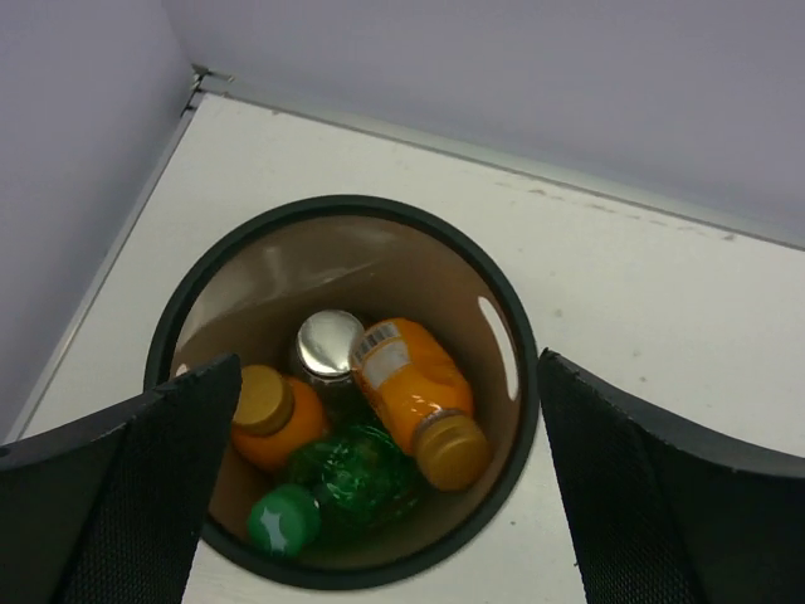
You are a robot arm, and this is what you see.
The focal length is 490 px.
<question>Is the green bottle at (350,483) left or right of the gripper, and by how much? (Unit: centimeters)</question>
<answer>left: 2.5 centimetres</answer>
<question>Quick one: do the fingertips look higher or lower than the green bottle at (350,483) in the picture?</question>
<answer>higher</answer>
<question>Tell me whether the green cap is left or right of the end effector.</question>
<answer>left</answer>
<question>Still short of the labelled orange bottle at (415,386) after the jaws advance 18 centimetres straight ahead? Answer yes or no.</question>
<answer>no</answer>
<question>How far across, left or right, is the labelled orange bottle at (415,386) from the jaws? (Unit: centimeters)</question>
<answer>right: 1.2 centimetres</answer>
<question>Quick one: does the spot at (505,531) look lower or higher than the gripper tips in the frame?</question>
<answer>lower</answer>
